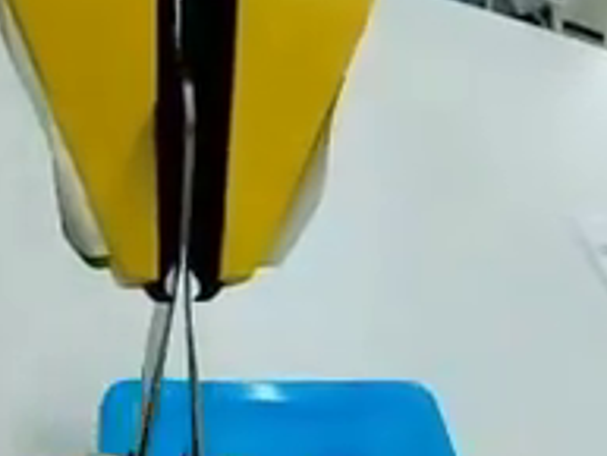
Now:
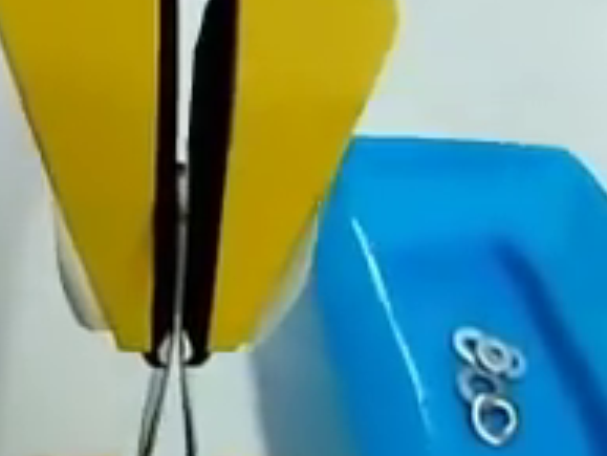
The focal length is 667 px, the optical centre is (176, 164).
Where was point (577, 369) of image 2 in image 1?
out of view
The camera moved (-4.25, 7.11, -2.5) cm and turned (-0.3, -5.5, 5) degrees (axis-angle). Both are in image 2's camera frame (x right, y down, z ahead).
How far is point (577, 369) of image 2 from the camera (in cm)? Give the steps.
Match in image 1: out of view, so can't triangulate
Depth by eye: about 21.3 cm
